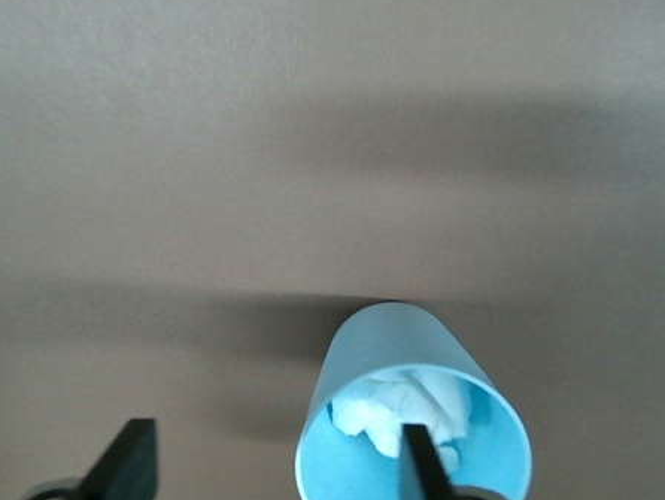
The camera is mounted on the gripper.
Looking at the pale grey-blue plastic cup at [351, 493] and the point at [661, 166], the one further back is the point at [661, 166].
